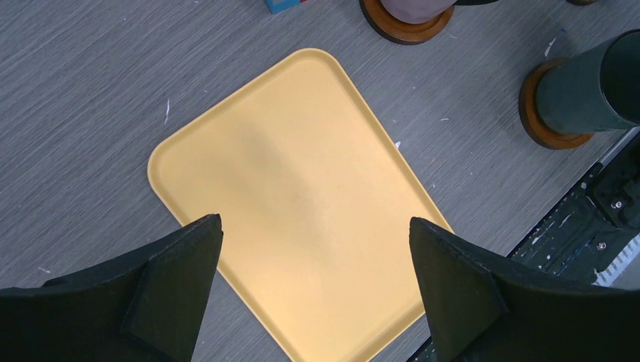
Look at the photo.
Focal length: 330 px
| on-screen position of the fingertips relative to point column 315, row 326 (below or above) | Above |
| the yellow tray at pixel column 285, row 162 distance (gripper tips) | 7.7 in |
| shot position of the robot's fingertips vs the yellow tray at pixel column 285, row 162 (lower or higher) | Lower |
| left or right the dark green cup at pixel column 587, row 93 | Right |
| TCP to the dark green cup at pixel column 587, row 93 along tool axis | 7.4 in |
